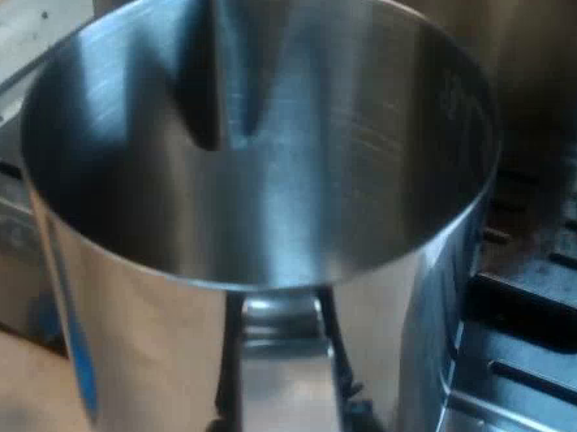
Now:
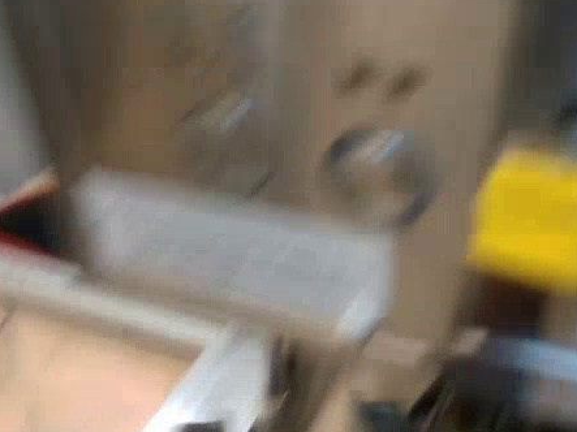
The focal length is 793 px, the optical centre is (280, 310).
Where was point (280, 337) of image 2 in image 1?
out of view
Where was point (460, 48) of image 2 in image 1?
out of view
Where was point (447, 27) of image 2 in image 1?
out of view
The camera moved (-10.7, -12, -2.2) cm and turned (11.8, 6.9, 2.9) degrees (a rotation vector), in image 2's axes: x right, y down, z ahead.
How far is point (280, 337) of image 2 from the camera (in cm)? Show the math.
Same point in image 1: out of view, so can't triangulate
Depth ~ 17.5 cm
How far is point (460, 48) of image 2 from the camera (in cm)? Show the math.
Same point in image 1: out of view, so can't triangulate
Depth ~ 12.4 cm
